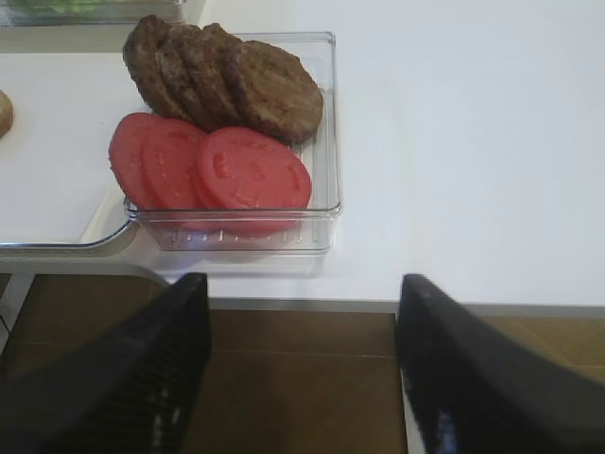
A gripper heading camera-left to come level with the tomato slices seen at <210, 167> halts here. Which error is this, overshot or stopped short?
Stopped short

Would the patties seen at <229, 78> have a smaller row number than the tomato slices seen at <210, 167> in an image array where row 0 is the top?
Yes

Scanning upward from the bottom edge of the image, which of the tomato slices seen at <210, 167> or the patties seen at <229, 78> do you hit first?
The tomato slices

